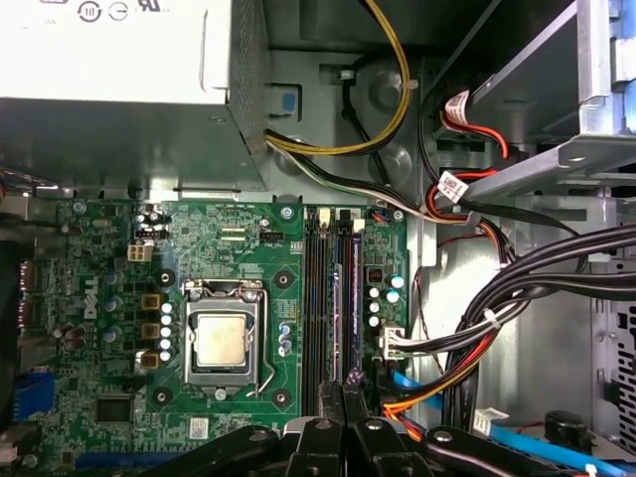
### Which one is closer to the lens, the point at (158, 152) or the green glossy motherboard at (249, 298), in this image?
The point at (158, 152).

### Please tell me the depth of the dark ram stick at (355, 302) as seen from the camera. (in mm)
Approximately 239 millimetres.

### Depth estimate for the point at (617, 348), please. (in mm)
Approximately 271 millimetres.

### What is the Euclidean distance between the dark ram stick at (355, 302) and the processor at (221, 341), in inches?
Approximately 3.4 inches.

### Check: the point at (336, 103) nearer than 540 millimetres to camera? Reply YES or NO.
YES.

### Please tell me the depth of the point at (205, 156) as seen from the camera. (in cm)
Approximately 17.4 centimetres.

